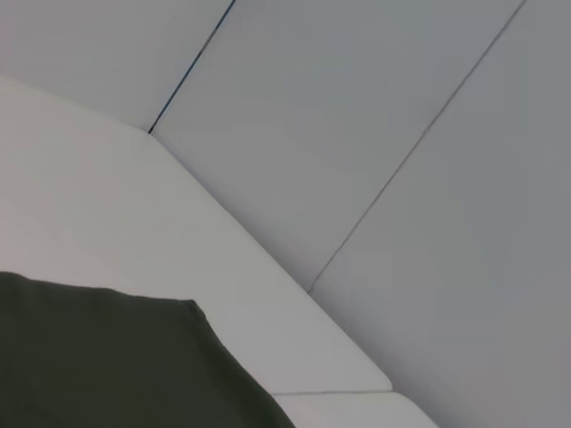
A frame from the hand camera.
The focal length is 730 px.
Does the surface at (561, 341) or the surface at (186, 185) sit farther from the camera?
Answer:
The surface at (186, 185).
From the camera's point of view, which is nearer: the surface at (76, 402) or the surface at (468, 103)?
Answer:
The surface at (76, 402).
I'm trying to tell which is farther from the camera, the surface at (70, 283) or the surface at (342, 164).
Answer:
The surface at (342, 164).
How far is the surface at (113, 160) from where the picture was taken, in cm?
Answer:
~95.6 centimeters.
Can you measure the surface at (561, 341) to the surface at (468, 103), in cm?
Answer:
~31.0 centimeters.
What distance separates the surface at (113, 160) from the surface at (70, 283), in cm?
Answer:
~38.0 centimeters.
